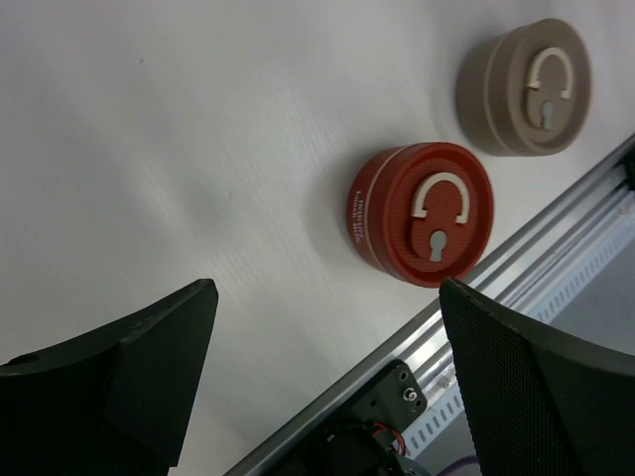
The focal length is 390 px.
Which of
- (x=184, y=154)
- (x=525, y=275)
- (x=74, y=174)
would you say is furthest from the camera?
(x=525, y=275)

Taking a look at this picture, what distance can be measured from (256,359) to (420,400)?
18.2 cm

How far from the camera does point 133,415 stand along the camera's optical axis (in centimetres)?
8.8

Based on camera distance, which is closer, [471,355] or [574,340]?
[574,340]

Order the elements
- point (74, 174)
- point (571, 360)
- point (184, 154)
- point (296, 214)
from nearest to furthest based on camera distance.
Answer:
point (571, 360) < point (74, 174) < point (184, 154) < point (296, 214)

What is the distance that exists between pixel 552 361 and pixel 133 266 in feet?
0.863

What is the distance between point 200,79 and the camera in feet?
0.887

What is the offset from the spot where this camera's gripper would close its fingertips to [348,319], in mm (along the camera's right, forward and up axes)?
(23, 205, -55)

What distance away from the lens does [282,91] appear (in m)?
0.297

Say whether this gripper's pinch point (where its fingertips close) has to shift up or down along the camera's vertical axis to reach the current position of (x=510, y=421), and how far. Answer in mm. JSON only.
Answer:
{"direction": "down", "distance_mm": 25}

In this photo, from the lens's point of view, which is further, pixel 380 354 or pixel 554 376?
pixel 380 354

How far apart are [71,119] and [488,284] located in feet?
1.346

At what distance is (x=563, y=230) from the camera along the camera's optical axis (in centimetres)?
47.4

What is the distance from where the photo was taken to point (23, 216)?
0.238m

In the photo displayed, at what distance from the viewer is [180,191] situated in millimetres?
276

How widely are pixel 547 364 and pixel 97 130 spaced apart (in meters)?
0.273

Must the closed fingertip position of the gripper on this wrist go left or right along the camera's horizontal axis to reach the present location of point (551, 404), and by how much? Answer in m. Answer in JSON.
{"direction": "right", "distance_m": 0.044}

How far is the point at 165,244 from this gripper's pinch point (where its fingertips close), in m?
0.171

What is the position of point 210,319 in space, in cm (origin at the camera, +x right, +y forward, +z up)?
(-4.1, 14.3, -3.0)

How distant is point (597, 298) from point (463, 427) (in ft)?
0.881

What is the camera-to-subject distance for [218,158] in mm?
284

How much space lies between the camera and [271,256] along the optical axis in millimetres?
313

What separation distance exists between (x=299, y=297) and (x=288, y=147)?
0.409 ft

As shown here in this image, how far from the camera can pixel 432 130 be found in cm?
36.5

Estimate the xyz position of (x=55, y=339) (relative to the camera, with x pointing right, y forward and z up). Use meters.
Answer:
(-0.178, 0.255, -0.067)

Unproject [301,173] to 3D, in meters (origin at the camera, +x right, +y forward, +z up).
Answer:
(-0.017, 0.314, 0.053)

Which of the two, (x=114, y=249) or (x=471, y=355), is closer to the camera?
(x=471, y=355)
